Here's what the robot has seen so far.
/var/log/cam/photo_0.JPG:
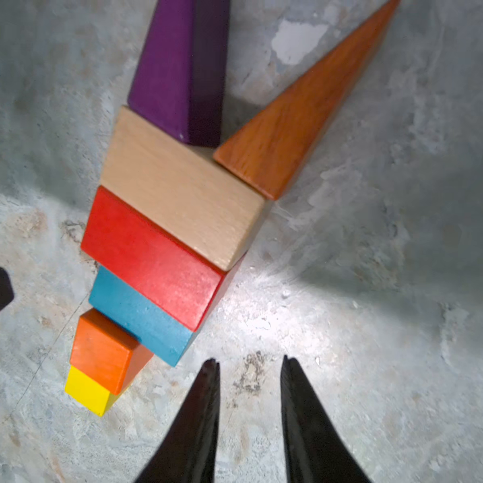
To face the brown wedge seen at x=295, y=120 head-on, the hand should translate 1in right and 3in up.
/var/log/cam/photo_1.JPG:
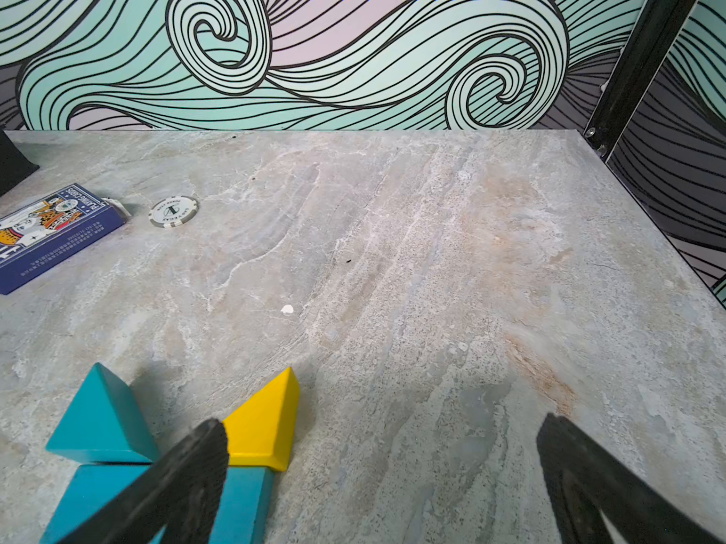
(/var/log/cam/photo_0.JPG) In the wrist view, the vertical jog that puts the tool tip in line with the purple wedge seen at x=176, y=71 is 4in up.
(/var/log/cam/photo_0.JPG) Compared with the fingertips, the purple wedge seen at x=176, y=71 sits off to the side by 1in left.
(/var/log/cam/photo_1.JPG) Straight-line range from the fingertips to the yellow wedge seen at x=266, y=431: 3in.
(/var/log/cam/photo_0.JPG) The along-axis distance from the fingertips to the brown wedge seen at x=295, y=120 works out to 1in.
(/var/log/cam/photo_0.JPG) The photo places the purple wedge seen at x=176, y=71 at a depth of 3in.
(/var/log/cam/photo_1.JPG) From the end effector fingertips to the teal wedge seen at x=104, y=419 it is 5in.
